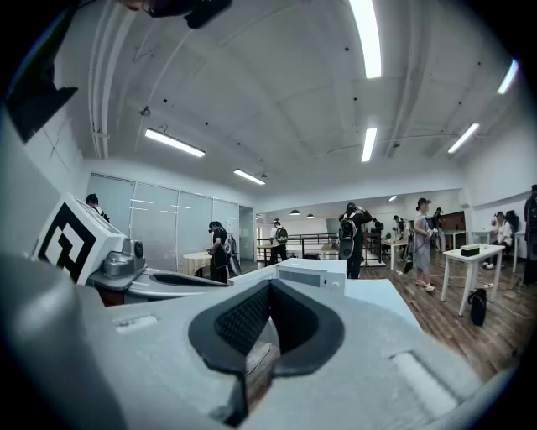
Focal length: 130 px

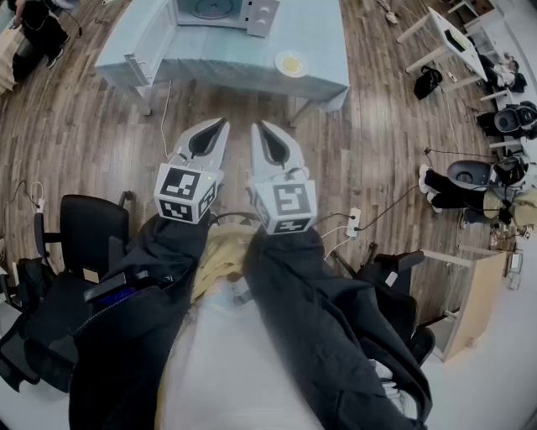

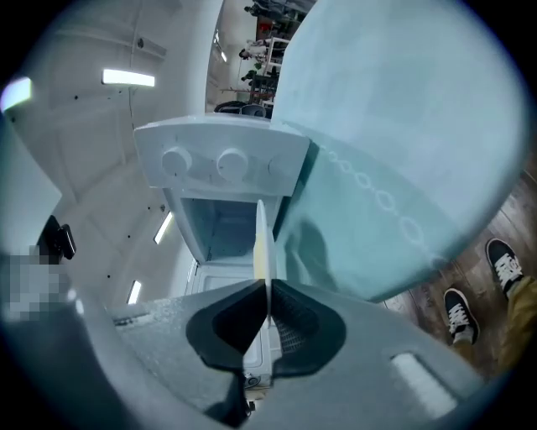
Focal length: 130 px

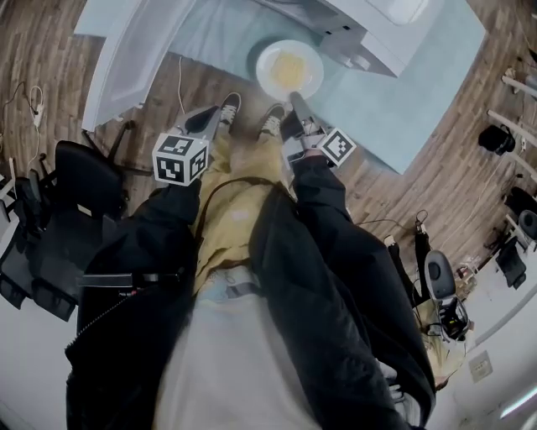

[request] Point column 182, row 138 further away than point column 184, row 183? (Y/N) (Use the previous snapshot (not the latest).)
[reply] N
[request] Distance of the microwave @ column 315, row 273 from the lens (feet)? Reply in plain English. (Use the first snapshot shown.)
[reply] The camera is 2.1 ft from the microwave @ column 315, row 273.
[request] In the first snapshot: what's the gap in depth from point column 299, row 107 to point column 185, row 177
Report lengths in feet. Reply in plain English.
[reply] Looks like 3.2 ft.
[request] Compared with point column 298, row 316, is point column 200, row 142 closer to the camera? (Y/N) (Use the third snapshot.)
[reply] N
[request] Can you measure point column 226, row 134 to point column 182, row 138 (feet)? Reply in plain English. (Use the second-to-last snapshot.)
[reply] That's roughly 0.2 ft.
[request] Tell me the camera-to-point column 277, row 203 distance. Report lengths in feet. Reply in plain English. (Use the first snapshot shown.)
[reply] Depth: 15.6 ft.
